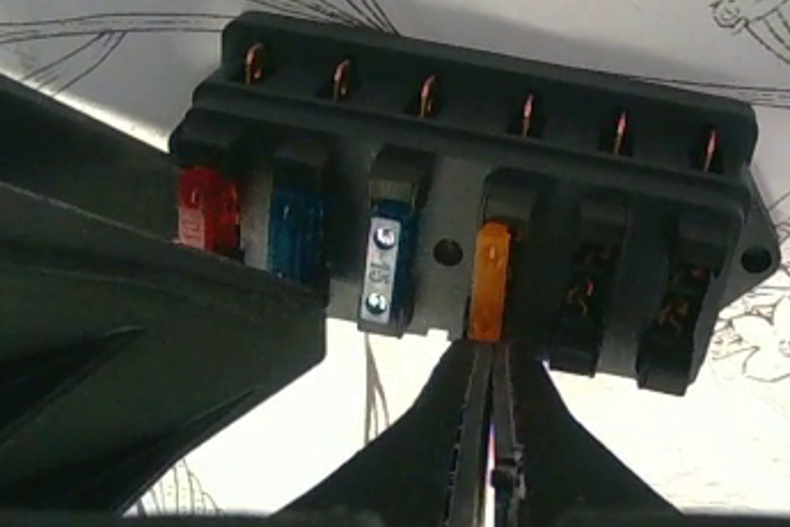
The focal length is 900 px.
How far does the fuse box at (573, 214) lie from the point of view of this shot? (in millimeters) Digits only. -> 143
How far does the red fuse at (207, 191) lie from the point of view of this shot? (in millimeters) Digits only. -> 140
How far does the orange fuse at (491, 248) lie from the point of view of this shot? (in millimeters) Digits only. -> 138
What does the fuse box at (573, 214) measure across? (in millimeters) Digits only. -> 48
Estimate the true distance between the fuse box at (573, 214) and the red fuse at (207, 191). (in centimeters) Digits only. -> 5.7
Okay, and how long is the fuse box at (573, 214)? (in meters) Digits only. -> 0.106
